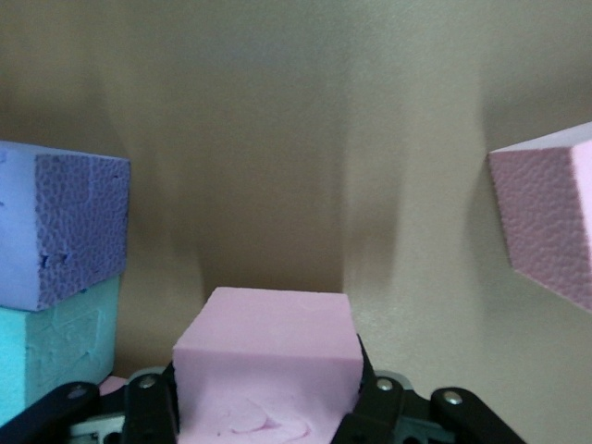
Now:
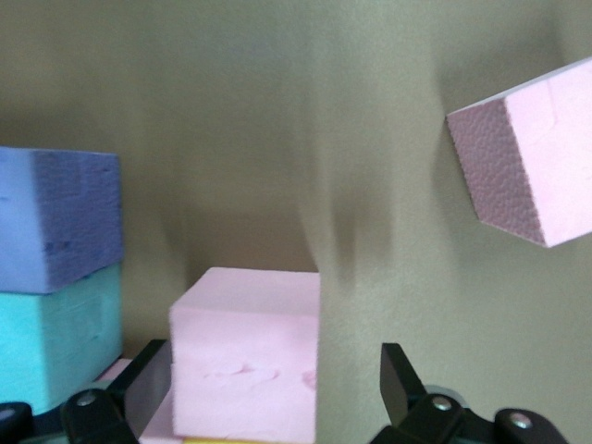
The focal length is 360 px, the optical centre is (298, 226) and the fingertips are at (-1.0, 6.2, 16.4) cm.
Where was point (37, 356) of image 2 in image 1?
[19, 378]
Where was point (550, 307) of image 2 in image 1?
[583, 371]
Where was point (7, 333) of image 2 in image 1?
out of view
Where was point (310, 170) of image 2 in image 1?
[334, 197]
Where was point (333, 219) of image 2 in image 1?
[354, 251]
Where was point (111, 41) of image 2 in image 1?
[137, 39]
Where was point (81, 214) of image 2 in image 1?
[84, 223]
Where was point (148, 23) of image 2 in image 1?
[178, 24]
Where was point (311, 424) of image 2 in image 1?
out of view
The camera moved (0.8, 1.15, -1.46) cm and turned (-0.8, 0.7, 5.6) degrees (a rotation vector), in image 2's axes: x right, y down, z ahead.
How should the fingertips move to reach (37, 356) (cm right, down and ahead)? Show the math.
In image 1: (19, 378)
Lens distortion: small
Corrected for the turn = (19, 378) rotated by (0.8, -0.7, -5.6) degrees = (30, 400)
Shift in y = 400 - 356 = 44 px
Pixels from centre = 400 - 226 = 174 px
Depth = (focal length × move down - pixels from centre × move ahead) / shift = (360 × 1.15 - 174 × (-1.46)) / 44 = (414 - (-254.04)) / 44 = 668.04 / 44 = 15.2 cm
Right of the camera ≈ -11.2 cm
Down from the camera ≈ 5.6 cm
Offset = (right, down, depth) - fingertips = (-11.2, 5.6, 15.2) - (-1.0, 6.2, 16.4) = (-10.2, -0.6, -1.2) cm
Would the fingertips close on that exact spot? no
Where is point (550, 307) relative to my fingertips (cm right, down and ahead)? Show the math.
In image 1: (583, 371)
Lens distortion: small
Corrected for the turn = (583, 371) rotated by (0.8, -0.7, -5.6) degrees = (587, 336)
Shift in x = 587 - 550 = 37 px
Pixels from centre = 587 - 298 = 289 px
Depth = (focal length × move right - pixels from centre × move ahead) / shift = (360 × 0.8 - 289 × (-1.46)) / 37 = (288 - (-421.94)) / 37 = 709.94 / 37 = 19.2 cm
Right of the camera ≈ 13.6 cm
Down from the camera ≈ 4.4 cm
Offset = (right, down, depth) - fingertips = (13.6, 4.4, 19.2) - (-1.0, 6.2, 16.4) = (14.6, -1.8, 2.8) cm
Would the fingertips close on that exact spot? no
